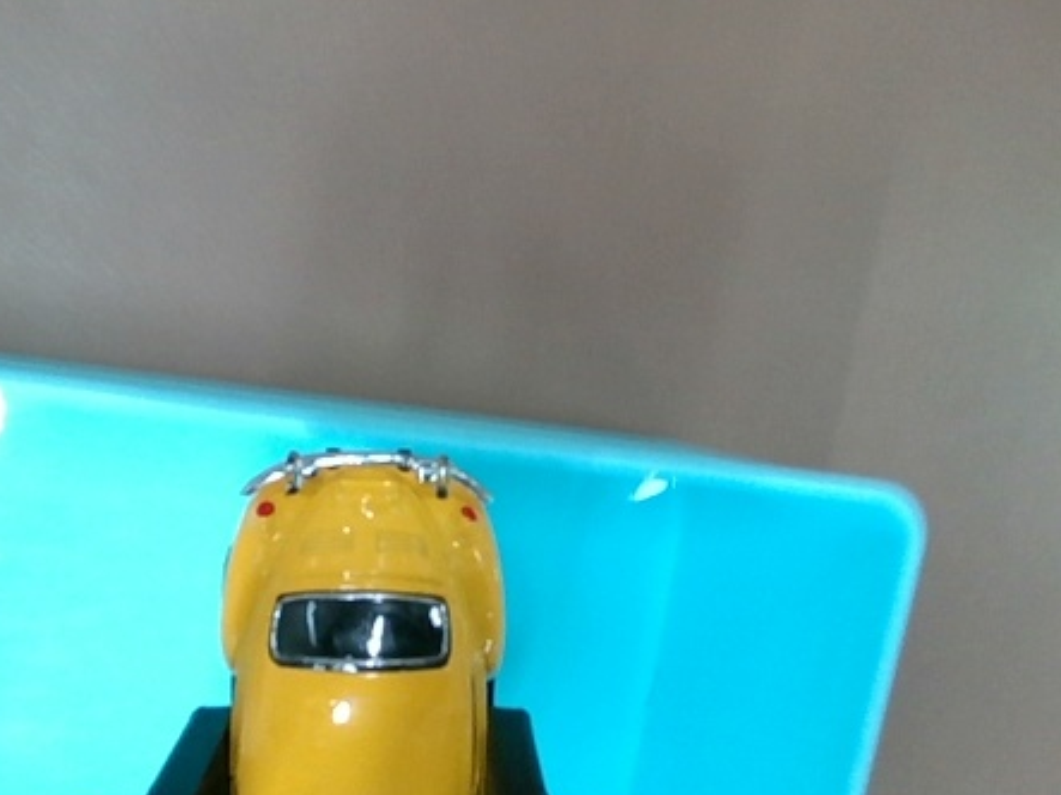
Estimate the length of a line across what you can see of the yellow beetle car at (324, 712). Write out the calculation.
True span ~ 3.7 cm
Opposite edges: (232, 712), (486, 713)
Apparent span = sqrt((486 - 232)**2 + (713 - 712)**2) = 254 px
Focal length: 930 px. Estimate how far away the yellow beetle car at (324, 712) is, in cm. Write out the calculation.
Distance = focal length * true span / apparent span = 930 * 3.7 / 254 = 13.5 cm
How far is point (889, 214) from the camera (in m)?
0.31
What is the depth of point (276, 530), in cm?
14.1
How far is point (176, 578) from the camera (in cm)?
28.5
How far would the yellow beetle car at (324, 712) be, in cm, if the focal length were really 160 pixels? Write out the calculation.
Distance = focal length * true span / apparent span = 160 * 3.7 / 254 = 2.3 cm
